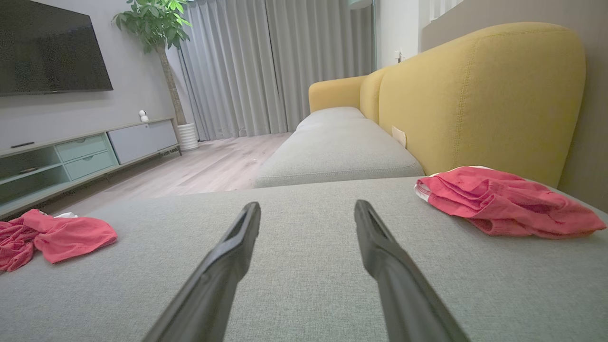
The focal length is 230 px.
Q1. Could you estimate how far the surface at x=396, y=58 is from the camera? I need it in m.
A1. about 2.19 m

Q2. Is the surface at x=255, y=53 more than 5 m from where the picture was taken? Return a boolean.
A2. false

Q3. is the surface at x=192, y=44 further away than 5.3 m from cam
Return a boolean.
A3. false

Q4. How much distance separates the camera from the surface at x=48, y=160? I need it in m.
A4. about 1.69 m

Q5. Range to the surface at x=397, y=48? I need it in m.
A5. about 2.19 m

